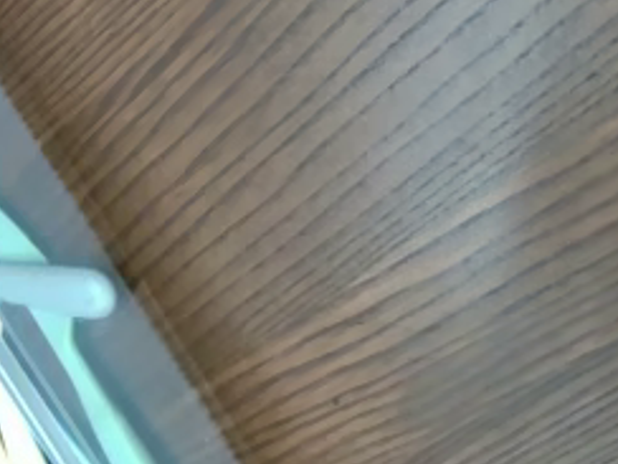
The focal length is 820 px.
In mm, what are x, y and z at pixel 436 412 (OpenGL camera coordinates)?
(52, -73, -326)

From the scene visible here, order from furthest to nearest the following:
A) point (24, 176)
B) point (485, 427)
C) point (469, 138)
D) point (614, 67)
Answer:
1. point (24, 176)
2. point (485, 427)
3. point (469, 138)
4. point (614, 67)

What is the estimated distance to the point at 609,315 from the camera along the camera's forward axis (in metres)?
0.29

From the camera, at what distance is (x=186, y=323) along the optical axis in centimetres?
35.7

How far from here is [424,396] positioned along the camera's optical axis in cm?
32.7

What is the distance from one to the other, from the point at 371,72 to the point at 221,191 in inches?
3.08

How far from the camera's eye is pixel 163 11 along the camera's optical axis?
33.1 centimetres

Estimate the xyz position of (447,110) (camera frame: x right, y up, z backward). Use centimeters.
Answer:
(5.1, 4.4, -30.2)

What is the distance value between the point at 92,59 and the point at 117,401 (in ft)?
0.46

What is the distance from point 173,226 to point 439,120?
0.394 feet

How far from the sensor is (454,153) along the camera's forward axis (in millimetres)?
303

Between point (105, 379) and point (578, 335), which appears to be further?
point (105, 379)

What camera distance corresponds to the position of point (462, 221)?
307 millimetres

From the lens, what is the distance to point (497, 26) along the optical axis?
28.9cm

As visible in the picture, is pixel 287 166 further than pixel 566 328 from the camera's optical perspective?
Yes

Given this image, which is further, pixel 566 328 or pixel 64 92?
pixel 64 92

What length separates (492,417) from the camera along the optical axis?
1.046 ft

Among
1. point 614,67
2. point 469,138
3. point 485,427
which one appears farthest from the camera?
point 485,427

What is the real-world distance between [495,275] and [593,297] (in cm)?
3.8

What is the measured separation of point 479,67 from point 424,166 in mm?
41

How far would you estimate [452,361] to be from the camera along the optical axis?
320 millimetres

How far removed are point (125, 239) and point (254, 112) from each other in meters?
0.08

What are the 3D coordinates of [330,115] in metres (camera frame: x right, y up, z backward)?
(0.009, 0.044, -0.317)
